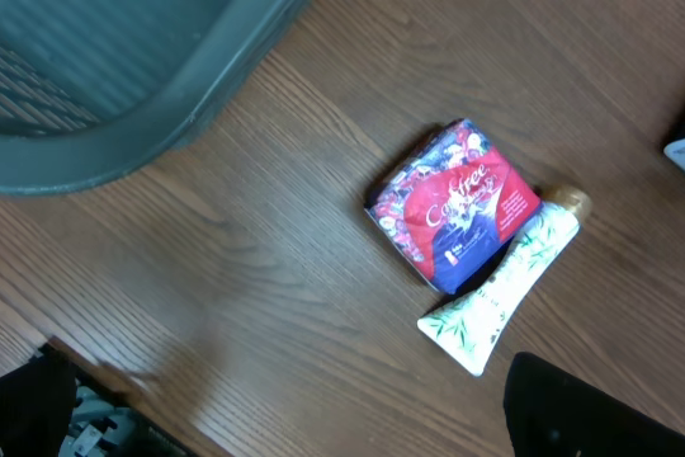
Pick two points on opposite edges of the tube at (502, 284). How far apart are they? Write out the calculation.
True size ~ 21.7 cm
Endpoints: (447, 350), (583, 191)
Size in the image = sqrt((583 - 447)**2 + (350 - 191)**2) = 209 px
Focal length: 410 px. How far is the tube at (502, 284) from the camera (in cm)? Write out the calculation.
Depth = focal length * true size / size in the image = 410 * 21.7 / 209 = 42.6 cm
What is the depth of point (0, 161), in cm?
17.5
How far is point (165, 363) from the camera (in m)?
0.41
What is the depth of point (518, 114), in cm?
44.5
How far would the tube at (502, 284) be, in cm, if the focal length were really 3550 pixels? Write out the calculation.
Depth = focal length * true size / size in the image = 3550 * 21.7 / 209 = 368.6 cm
